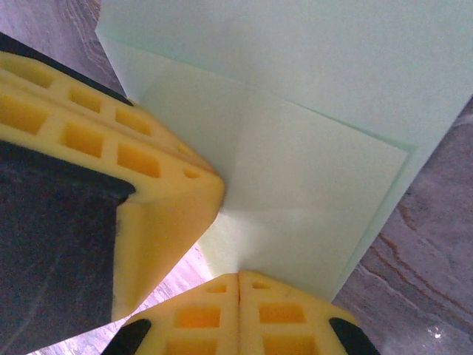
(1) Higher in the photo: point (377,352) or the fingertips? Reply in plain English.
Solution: The fingertips are higher in the photo.
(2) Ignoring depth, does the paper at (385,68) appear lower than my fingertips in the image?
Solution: No.
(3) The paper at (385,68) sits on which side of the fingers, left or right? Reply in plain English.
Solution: Right, as far as I can tell.
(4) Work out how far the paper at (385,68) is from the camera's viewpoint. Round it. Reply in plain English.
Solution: Depth: 6 centimetres.
